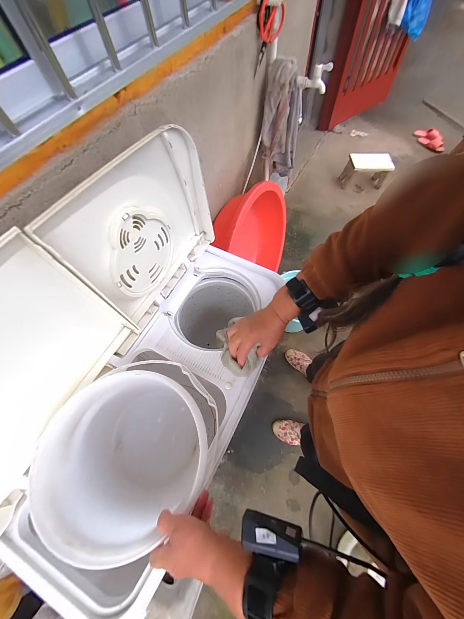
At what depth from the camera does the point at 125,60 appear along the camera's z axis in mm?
517

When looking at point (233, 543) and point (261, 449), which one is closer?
point (233, 543)

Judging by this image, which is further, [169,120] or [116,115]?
[169,120]

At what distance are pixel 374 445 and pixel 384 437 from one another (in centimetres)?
1.3

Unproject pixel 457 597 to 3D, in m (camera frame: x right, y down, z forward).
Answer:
(0.131, 0.168, 0.134)

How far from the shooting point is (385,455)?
0.192 metres

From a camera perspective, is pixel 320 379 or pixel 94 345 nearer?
pixel 320 379

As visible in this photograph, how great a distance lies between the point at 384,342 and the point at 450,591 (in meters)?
0.163

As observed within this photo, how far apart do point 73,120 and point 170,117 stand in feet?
0.835

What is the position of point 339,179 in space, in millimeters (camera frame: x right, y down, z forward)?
(932, -1130, 2005)

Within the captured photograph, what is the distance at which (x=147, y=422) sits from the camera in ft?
2.038

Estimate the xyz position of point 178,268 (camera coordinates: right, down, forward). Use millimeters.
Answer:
(-132, -103, 572)

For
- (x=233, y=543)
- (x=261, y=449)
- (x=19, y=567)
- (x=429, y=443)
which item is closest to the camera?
(x=429, y=443)

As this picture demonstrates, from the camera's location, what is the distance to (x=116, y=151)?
50.3 centimetres

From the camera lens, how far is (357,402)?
8.89 inches

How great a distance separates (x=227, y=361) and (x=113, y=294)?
0.257 m

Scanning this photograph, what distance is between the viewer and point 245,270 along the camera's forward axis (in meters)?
0.607

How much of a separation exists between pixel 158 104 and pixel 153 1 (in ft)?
0.729

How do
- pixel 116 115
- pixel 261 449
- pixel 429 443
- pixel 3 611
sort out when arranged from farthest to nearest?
pixel 261 449 > pixel 3 611 > pixel 116 115 > pixel 429 443

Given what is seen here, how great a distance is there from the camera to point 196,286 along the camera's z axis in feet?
2.153

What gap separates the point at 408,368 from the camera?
191mm

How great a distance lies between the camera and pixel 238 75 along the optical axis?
775 mm

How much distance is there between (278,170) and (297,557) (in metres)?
1.355
